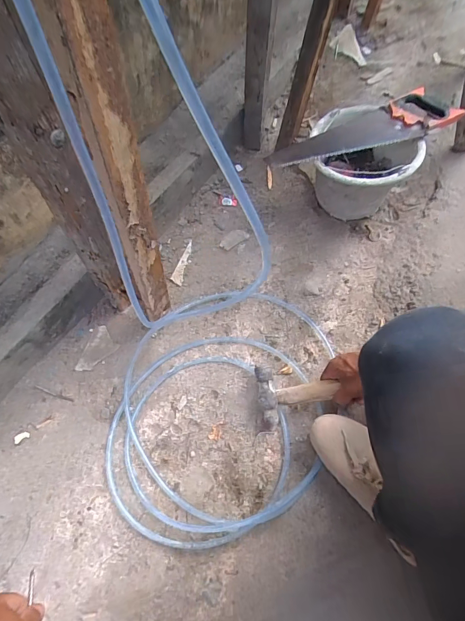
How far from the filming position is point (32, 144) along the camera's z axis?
0.426 meters

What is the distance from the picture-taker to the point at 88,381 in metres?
0.725

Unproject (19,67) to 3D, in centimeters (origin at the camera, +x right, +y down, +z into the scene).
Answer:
(-21.6, -24.6, 36.7)

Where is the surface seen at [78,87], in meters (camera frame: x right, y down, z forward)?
(-0.131, -0.189, 0.308)

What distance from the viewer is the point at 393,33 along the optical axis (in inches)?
53.82

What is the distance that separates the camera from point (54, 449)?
2.136ft

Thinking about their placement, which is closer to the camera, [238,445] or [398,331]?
[398,331]

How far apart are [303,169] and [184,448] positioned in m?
0.791

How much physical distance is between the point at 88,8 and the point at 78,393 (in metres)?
0.611

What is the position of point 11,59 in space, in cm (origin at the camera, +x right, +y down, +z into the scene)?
(-21.9, -24.8, 35.9)

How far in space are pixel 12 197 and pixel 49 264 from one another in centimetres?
14.2

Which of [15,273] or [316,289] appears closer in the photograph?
[15,273]

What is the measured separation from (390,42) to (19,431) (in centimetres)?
168.7

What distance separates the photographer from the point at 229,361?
74.6 centimetres

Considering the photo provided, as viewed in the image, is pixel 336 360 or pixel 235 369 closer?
pixel 336 360

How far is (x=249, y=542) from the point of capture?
61.1cm

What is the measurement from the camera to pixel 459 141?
1.008 m

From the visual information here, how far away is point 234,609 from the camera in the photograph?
1.846 ft

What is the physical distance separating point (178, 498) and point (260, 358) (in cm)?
30.0

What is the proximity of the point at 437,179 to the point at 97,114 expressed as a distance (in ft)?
3.137

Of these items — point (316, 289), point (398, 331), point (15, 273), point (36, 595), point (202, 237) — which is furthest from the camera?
point (202, 237)

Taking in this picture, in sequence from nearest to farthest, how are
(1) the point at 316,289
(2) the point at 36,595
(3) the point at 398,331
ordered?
(3) the point at 398,331, (2) the point at 36,595, (1) the point at 316,289

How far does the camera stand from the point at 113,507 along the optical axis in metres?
0.607
